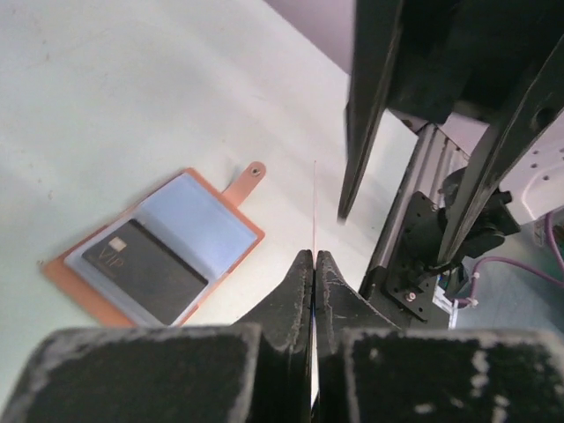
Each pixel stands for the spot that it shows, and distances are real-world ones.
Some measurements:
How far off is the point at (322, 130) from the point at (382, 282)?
227 mm

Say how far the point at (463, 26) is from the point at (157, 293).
274 mm

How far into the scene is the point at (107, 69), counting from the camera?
411 mm

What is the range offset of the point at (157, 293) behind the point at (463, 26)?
151 mm

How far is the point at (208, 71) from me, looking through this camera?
481 mm

